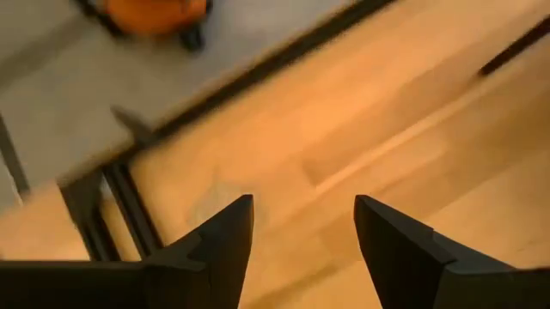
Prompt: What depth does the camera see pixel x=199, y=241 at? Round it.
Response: Roughly 7 cm.

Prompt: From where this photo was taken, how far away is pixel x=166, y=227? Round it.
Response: The depth is 34 cm.

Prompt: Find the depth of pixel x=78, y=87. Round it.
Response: Somewhere near 40 cm.

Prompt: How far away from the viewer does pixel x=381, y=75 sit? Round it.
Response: I'd estimate 34 cm.

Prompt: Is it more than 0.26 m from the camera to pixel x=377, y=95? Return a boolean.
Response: true

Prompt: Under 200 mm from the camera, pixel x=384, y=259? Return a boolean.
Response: true

